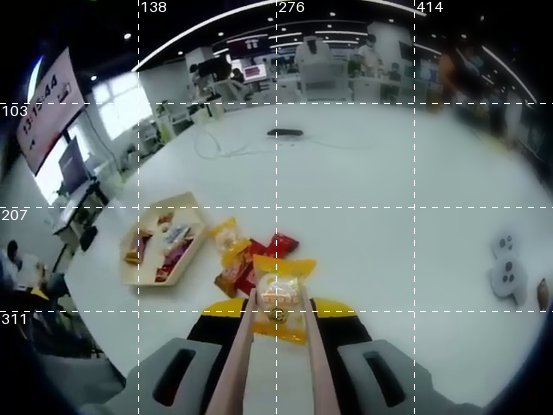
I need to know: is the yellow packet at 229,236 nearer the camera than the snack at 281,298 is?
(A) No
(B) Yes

A

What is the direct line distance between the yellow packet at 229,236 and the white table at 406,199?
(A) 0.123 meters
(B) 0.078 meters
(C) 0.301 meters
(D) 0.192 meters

C

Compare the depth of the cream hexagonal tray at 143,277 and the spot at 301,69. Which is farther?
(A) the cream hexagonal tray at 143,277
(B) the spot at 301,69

B

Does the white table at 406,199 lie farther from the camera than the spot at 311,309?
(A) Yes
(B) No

A

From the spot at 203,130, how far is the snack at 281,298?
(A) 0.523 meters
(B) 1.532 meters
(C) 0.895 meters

C

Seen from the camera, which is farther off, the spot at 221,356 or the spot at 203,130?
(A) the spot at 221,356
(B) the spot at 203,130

B

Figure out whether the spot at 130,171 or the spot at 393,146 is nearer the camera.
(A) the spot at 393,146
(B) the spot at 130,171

A

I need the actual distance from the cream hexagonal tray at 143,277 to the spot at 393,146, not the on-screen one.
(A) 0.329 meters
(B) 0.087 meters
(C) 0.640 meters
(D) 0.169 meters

C

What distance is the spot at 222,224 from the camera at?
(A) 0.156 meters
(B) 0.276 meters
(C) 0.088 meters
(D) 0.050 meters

B

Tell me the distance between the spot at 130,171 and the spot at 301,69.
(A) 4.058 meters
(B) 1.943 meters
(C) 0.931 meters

A

